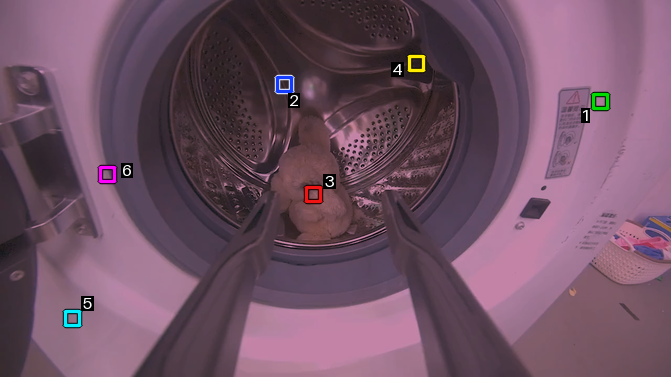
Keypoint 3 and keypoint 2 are 10.3 inches apart.
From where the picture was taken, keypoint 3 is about 15.1 inches away.
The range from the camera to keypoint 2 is 20.3 inches.
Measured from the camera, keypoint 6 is 7.8 inches away.
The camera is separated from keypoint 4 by 21.2 inches.
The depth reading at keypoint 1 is 7.4 inches.
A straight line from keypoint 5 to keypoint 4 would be 26.1 inches long.
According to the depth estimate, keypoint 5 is 10.0 inches from the camera.
